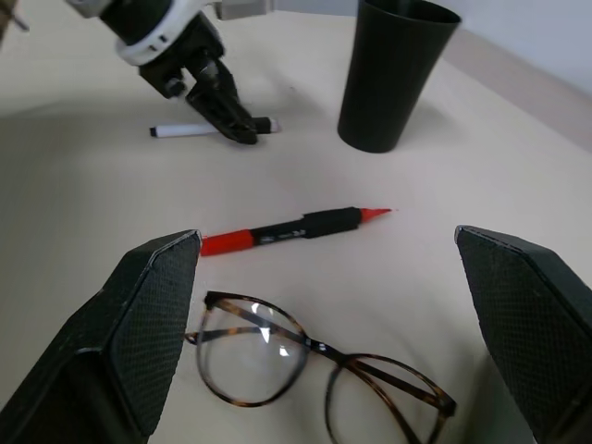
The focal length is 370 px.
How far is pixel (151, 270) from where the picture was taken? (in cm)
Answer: 7.1 centimeters
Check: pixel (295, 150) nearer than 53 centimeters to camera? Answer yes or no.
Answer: yes
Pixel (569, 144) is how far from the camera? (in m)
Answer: 0.394 meters
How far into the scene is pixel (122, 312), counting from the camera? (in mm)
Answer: 61 millimeters
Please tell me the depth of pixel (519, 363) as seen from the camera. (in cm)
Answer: 7.3 centimeters
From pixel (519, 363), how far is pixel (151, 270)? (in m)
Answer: 0.076 meters
